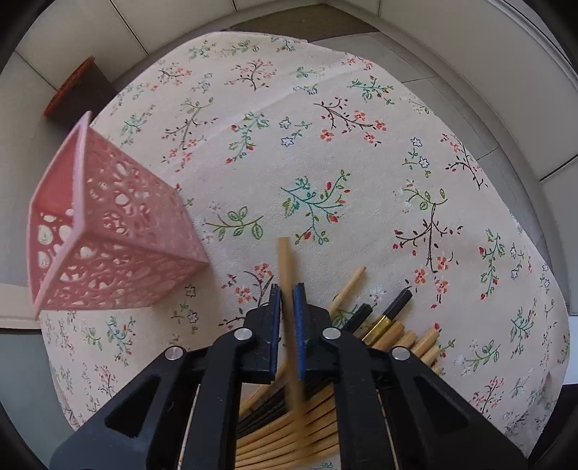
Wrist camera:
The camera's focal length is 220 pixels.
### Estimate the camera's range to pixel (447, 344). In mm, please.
111

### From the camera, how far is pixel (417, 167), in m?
0.139

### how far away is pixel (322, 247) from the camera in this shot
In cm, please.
13.6

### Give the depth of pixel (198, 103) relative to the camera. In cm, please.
17.7

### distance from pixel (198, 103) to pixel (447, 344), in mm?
292

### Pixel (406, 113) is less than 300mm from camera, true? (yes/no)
Yes

